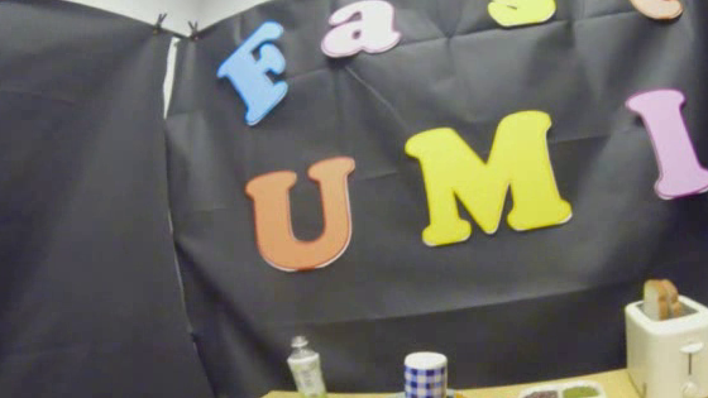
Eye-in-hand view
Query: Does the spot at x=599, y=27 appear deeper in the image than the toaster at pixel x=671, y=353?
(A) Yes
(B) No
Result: (A)
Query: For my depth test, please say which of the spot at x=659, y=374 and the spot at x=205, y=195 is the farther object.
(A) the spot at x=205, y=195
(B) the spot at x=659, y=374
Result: (A)
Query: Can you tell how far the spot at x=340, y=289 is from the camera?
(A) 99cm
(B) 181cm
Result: (A)
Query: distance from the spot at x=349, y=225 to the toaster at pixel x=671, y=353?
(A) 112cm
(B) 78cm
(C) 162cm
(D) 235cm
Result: (B)
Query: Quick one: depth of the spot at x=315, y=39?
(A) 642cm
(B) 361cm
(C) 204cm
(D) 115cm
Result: (D)
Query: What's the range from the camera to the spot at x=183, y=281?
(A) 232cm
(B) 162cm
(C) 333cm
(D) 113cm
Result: (D)
